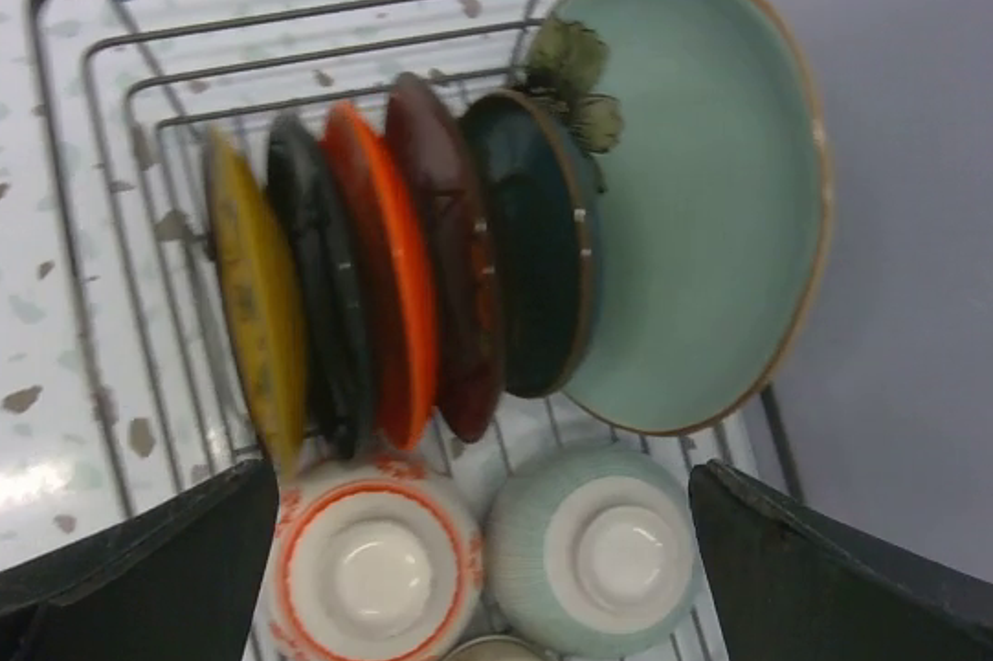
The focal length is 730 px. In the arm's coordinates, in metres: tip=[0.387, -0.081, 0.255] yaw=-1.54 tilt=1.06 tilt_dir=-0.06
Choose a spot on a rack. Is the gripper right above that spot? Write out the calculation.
Rack: at (180, 63)
Going straight down, the gripper lands at: (420, 495)
Error right in the picture ≈ -0.132 m
Error up in the picture ≈ 0.232 m
Picture right, in the arm's axes = (cos(yaw), sin(yaw)) = (cos(-1.54), sin(-1.54)) = (0.031, -1.000)
Picture up, in the arm's axes = (-sin(yaw), cos(yaw)) = (1.000, 0.031)
Move = error right · picture right + error up · picture up = -0.132 · (0.031, -1.000) + 0.232 · (1.000, 0.031) = (0.228, 0.139) m
New position = tip + move = (0.387, -0.081) + (0.228, 0.139) = (0.615, 0.058) m
Length of the move = √(0.228² + 0.139²) = 0.267 m
Lined up (within 0.02 m)? 0.267 ≥ 0.02, so no
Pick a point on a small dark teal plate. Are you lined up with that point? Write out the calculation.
Small dark teal plate: at (535, 173)
Going straight down, the gripper lands at: (420, 495)
Error right in the picture ≈ 0.039 m
Error up in the picture ≈ 0.125 m
Picture right, in the arm's axes = (cos(yaw), sin(yaw)) = (cos(-1.54), sin(-1.54)) = (0.031, -1.000)
Picture up, in the arm's axes = (-sin(yaw), cos(yaw)) = (1.000, 0.031)
Move = error right · picture right + error up · picture up = 0.039 · (0.031, -1.000) + 0.125 · (1.000, 0.031) = (0.126, -0.035) m
New position = tip + move = (0.387, -0.081) + (0.126, -0.035) = (0.513, -0.116) m
Length of the move = √(0.126² + (-0.035)²) = 0.131 m
Lined up (within 0.02 m)? 0.131 ≥ 0.02, so no
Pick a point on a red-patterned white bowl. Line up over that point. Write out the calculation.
Red-patterned white bowl: at (375, 568)
Going straight down, the gripper lands at: (420, 495)
Error right in the picture ≈ -0.020 m
Error up in the picture ≈ -0.030 m
Picture right, in the arm's axes = (cos(yaw), sin(yaw)) = (cos(-1.54), sin(-1.54)) = (0.031, -1.000)
Picture up, in the arm's axes = (-sin(yaw), cos(yaw)) = (1.000, 0.031)
Move = error right · picture right + error up · picture up = -0.020 · (0.031, -1.000) + (-0.030) · (1.000, 0.031) = (-0.031, 0.019) m
New position = tip + move = (0.387, -0.081) + (-0.031, 0.019) = (0.356, -0.062) m
Length of the move = √((-0.031)² + 0.019²) = 0.036 m
Lined up before moving (within 0.02 m)? 0.036 ≥ 0.02, so no
